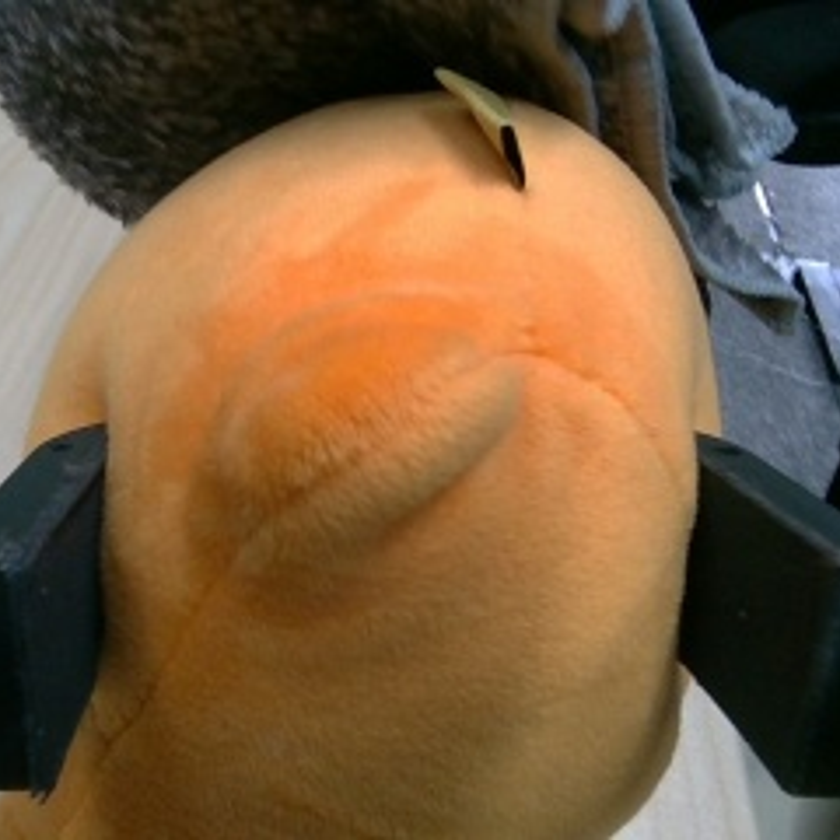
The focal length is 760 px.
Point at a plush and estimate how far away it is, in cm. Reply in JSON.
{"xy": [383, 351], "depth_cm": 6.8}
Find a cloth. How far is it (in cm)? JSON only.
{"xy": [141, 82], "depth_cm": 12.7}
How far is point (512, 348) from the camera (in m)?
0.069
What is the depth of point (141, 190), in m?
0.145
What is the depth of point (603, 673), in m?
0.071
